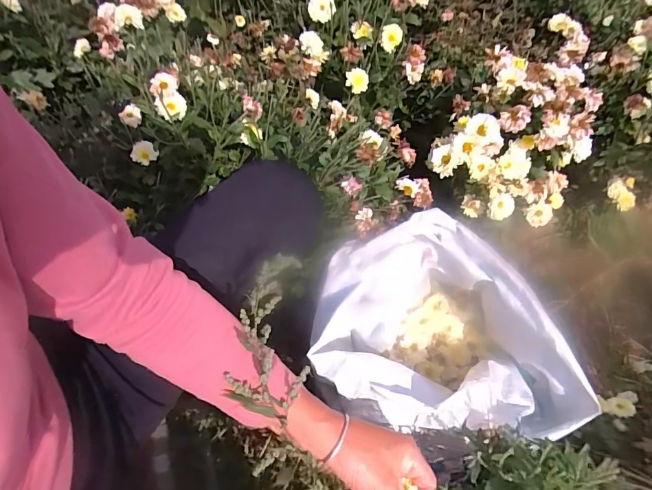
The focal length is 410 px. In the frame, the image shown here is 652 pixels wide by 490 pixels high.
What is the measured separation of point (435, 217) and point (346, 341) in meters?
0.21

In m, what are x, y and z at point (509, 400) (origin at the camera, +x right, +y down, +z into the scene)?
(0.239, 0.203, 0.541)

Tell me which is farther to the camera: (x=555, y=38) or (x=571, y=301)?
(x=571, y=301)

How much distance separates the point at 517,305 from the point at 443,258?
0.11m

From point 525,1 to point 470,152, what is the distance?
0.41 m

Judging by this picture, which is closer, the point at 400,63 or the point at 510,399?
the point at 510,399

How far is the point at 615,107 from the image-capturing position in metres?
0.76

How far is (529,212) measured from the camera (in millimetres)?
671

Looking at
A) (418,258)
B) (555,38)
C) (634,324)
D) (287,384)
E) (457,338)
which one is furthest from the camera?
(634,324)

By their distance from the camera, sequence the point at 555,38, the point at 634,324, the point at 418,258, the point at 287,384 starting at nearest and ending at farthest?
1. the point at 287,384
2. the point at 418,258
3. the point at 555,38
4. the point at 634,324

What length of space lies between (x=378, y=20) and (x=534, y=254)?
0.75 metres

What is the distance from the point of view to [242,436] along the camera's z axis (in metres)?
0.76

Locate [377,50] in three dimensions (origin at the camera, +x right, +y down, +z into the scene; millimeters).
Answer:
(84, -315, 673)

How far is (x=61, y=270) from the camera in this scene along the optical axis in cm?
29.1

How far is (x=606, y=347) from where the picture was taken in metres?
0.89

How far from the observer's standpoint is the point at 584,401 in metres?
0.51

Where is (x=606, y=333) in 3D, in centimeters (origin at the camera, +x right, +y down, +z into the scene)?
(60.8, 19.1, 89.9)

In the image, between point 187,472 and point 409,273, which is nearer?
point 409,273

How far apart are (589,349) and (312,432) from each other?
0.76 m

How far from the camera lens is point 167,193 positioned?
671mm

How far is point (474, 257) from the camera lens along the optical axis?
55.7 centimetres

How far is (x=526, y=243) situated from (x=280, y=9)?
82.1 centimetres

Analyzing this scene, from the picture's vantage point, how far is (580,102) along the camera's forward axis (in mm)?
617
